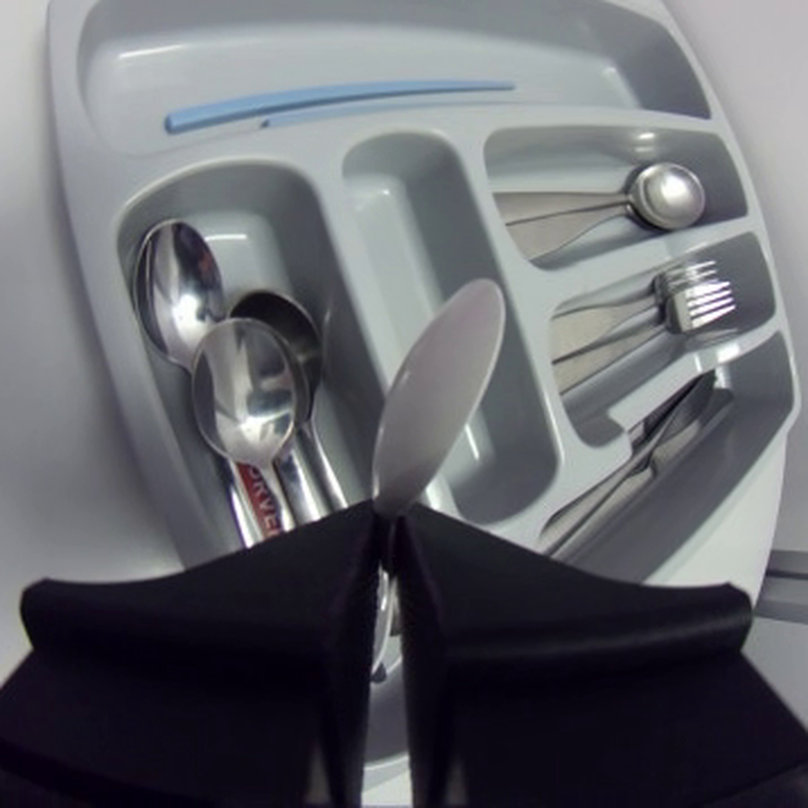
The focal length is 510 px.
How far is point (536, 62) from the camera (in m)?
0.253
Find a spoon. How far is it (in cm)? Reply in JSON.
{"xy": [251, 389], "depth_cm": 13.1}
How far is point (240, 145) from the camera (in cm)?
12.8
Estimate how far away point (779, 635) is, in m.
0.402
